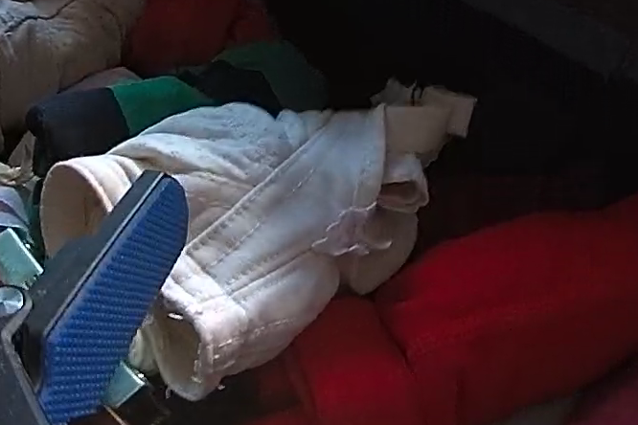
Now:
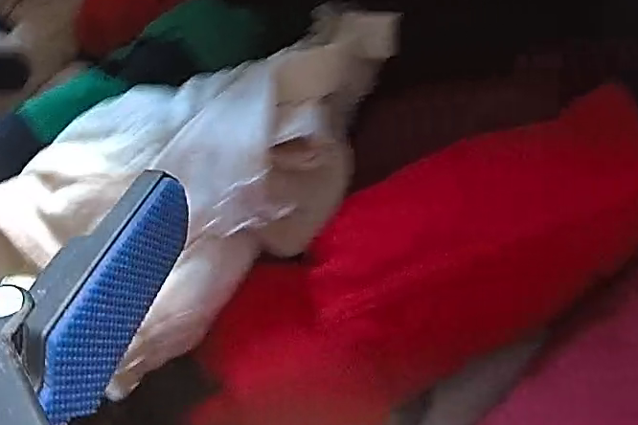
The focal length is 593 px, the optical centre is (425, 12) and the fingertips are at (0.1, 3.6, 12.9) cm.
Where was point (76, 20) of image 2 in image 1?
[131, 28]
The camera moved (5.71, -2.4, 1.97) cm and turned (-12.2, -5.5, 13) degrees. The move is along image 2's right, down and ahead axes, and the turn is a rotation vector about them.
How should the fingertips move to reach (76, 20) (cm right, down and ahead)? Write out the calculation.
Match in image 1: (131, 28)
Lens distortion: too large to triangulate
Depth ~ 28.7 cm
Right of the camera ~ -19.3 cm
Down from the camera ~ 0.5 cm
From the fingertips = (right, down, depth) - fingertips = (-19.3, 0.5, 28.7) - (0.1, 3.6, 12.9) = (-19.4, -3.1, 15.8) cm
Between the fingers? no
